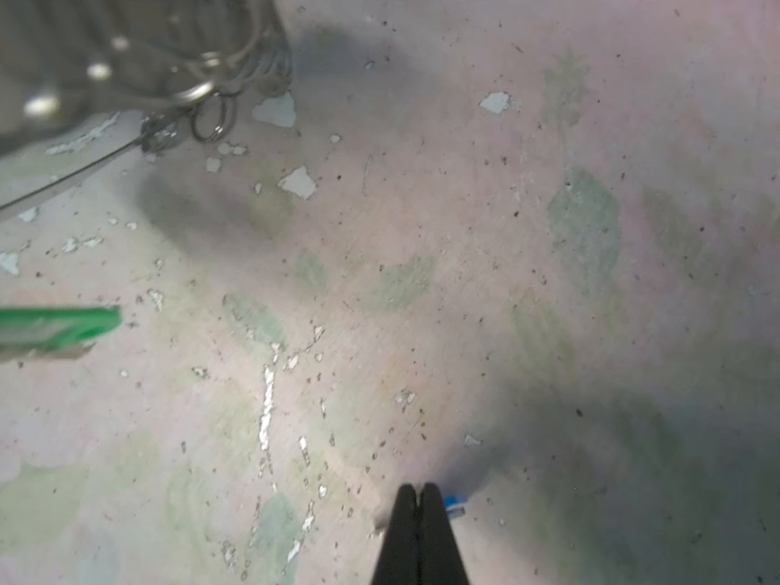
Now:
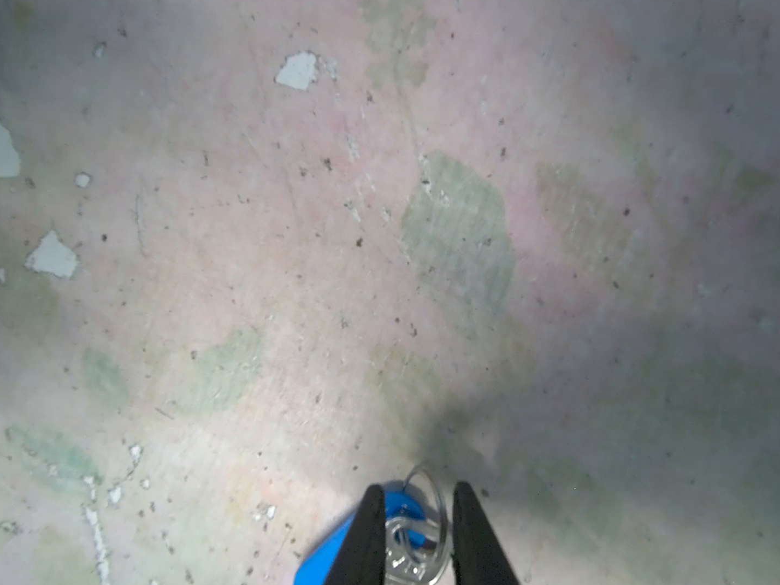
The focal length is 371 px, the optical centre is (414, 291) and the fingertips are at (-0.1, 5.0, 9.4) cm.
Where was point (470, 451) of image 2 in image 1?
[572, 377]
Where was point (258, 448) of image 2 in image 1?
[412, 345]
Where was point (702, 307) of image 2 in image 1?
[750, 303]
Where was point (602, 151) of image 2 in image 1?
[688, 187]
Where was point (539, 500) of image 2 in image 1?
[620, 426]
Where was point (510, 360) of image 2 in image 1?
[610, 314]
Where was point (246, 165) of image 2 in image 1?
[449, 150]
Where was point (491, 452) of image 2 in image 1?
[588, 381]
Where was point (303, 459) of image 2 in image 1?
[445, 360]
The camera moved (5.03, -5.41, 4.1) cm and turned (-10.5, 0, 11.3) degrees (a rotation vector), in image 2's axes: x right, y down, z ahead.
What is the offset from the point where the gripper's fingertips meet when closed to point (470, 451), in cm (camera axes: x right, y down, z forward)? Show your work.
Match in image 1: (572, 377)
Lens distortion: small
Corrected for the turn = (572, 377) rotated by (10.5, 0, -11.3) degrees = (576, 276)
Disparity in y = 276 - 451 = -175 px
Pixels from centre = 276 - 291 = -15 px
Depth = (focal length · move down - pixels from centre · move ahead) / disparity = (371 · (-5.41) - (-15) · 4.1) / (-175) = (-2007.11 - (-61.5)) / (-175) = -1945.61 / (-175) = 11.1 cm
Right of the camera ≈ 1.7 cm
Down from the camera ≈ 4.5 cm
From the fingertips = (right, down, depth) - fingertips = (1.7, 4.5, 11.1) - (-0.1, 5.0, 9.4) = (1.8, -0.5, 1.7) cm
Between the fingers? no
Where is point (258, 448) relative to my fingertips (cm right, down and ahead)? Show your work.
Match in image 1: (412, 345)
Lens distortion: small
Corrected for the turn = (412, 345) rotated by (10.5, 0, -11.3) degrees = (416, 276)
Disparity in y = 276 - 448 = -172 px
Pixels from centre = 276 - 291 = -15 px
Depth = (focal length · move down - pixels from centre · move ahead) / disparity = (371 · (-5.41) - (-15) · 4.1) / (-172) = (-2007.11 - (-61.5)) / (-172) = -1945.61 / (-172) = 11.3 cm
Right of the camera ≈ -4.8 cm
Down from the camera ≈ 4.5 cm
From the fingertips = (right, down, depth) - fingertips = (-4.8, 4.5, 11.3) - (-0.1, 5.0, 9.4) = (-4.7, -0.5, 1.9) cm
Between the fingers? no
